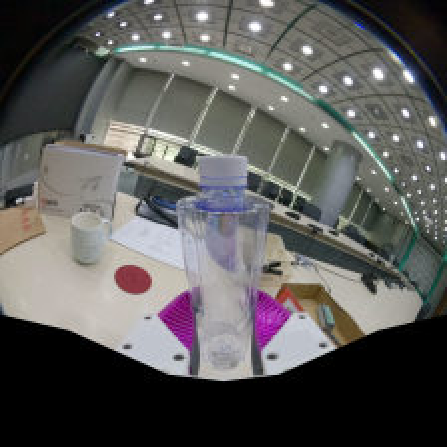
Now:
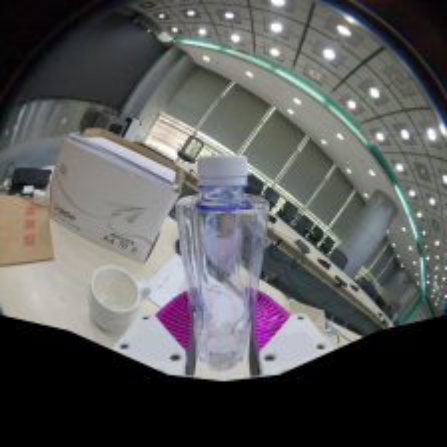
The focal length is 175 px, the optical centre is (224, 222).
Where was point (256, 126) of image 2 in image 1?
[202, 109]
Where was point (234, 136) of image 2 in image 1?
[183, 124]
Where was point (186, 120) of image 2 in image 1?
[135, 121]
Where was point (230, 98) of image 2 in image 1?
[172, 90]
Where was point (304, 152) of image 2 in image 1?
[254, 122]
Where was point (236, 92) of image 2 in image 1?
[176, 83]
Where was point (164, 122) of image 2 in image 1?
[115, 129]
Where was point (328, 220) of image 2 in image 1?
[294, 180]
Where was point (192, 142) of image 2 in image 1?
[145, 140]
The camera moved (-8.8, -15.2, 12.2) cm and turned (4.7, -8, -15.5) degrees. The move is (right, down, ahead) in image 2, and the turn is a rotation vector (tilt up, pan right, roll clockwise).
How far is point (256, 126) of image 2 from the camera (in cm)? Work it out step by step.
Same point in image 1: (202, 109)
Lens distortion: too large to triangulate
Depth by eye ≈ 437.9 cm
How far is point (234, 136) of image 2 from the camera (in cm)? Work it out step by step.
Same point in image 1: (183, 124)
Lens distortion: too large to triangulate
Depth by eye ≈ 452.0 cm
